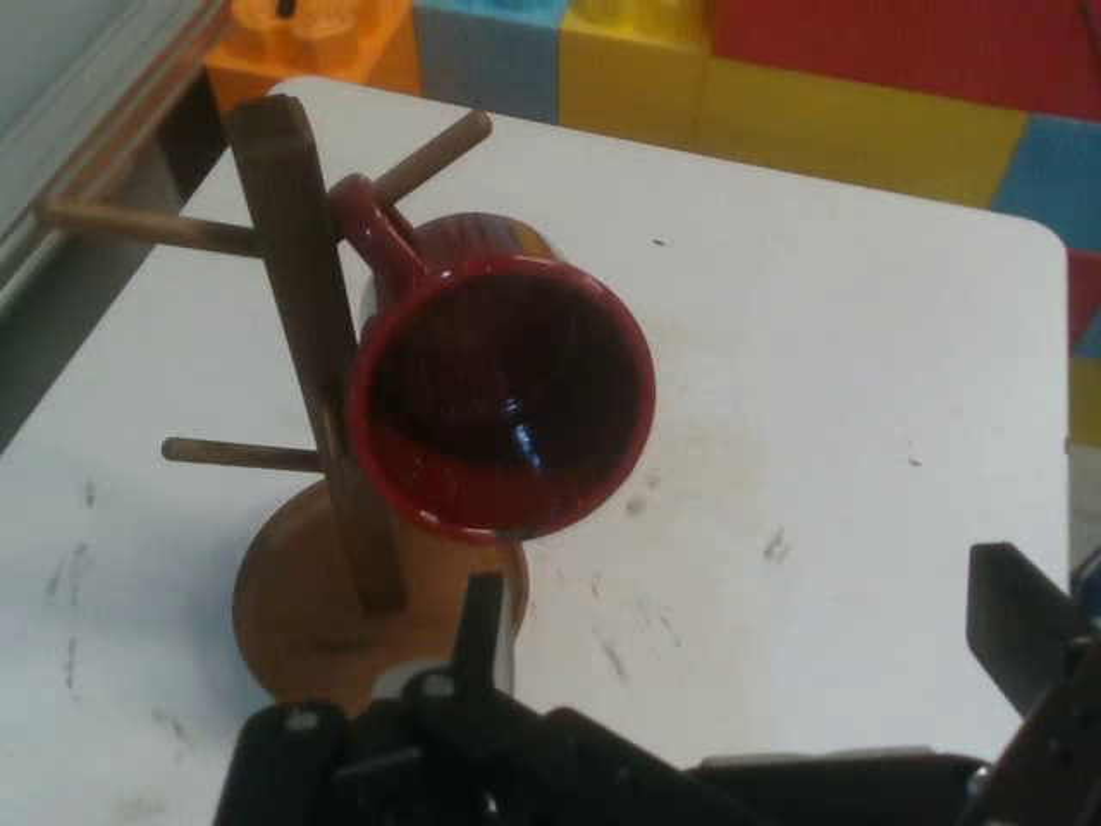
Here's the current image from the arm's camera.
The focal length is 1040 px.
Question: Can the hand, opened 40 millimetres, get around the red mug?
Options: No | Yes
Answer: No

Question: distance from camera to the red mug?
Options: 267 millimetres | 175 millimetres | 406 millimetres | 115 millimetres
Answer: 406 millimetres

